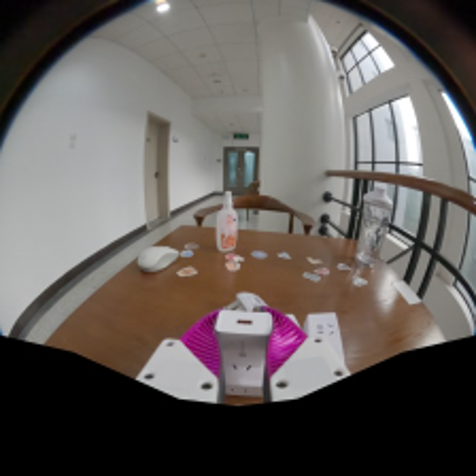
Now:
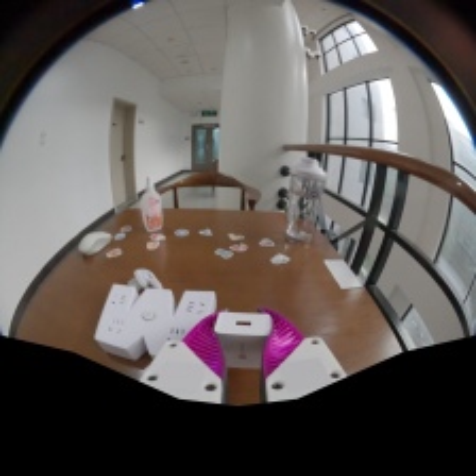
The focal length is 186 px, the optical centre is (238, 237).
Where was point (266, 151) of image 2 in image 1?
[310, 177]
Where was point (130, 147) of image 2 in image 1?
[164, 165]
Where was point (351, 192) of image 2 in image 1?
hidden
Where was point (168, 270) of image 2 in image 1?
[264, 294]
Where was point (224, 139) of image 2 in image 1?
[267, 162]
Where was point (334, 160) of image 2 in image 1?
hidden
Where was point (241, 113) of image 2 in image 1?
[284, 137]
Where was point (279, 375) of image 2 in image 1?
on the gripper
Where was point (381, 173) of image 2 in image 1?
[426, 200]
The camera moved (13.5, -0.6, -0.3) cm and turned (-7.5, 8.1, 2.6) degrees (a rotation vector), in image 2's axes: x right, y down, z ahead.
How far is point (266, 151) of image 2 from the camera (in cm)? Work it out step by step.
Match in image 1: (310, 177)
Lens distortion: too large to triangulate
Depth ≈ 135.5 cm
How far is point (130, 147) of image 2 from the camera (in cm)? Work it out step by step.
Match in image 1: (164, 165)
Lens distortion: too large to triangulate
Depth ≈ 292.9 cm
